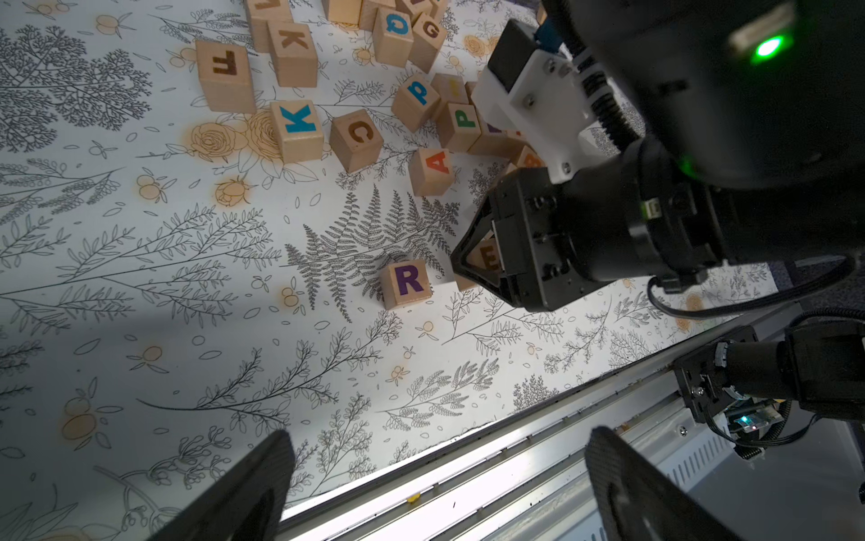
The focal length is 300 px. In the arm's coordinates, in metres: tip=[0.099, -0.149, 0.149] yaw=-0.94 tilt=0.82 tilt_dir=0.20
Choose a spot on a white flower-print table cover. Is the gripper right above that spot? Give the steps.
White flower-print table cover: at (196, 323)
Where the gripper would land: (356, 391)
Offset right in the picture ≈ -0.103 m
Offset up in the picture ≈ 0.042 m
Picture right, in the arm's axes = (cos(yaw), sin(yaw)) = (cos(-0.94), sin(-0.94)) = (0.590, -0.808)
Picture up, in the arm's axes = (-sin(yaw), cos(yaw)) = (0.808, 0.590)
Move = offset right × picture right + offset up × picture up = -0.103 × (0.590, -0.808) + 0.042 × (0.808, 0.590) = (-0.027, 0.108) m
New position = tip + move = (0.099, -0.149) + (-0.027, 0.108) = (0.072, -0.041) m
Distance to move = √((-0.027)² + 0.108²) = 0.111 m
Lined up (within 0.02 m)? 0.111 ≥ 0.02, so no
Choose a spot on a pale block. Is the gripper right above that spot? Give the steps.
Pale block: at (298, 132)
Where the gripper would land: (356, 391)
Offset right in the picture ≈ -0.056 m
Offset up in the picture ≈ 0.169 m
Picture right, in the arm's axes = (cos(yaw), sin(yaw)) = (cos(-0.94), sin(-0.94)) = (0.590, -0.808)
Picture up, in the arm's axes = (-sin(yaw), cos(yaw)) = (0.808, 0.590)
Move = offset right × picture right + offset up × picture up = -0.056 × (0.590, -0.808) + 0.169 × (0.808, 0.590) = (0.104, 0.145) m
New position = tip + move = (0.099, -0.149) + (0.104, 0.145) = (0.203, -0.004) m
Distance to move = √(0.104² + 0.145²) = 0.178 m
Lined up (within 0.02 m)? 0.178 ≥ 0.02, so no
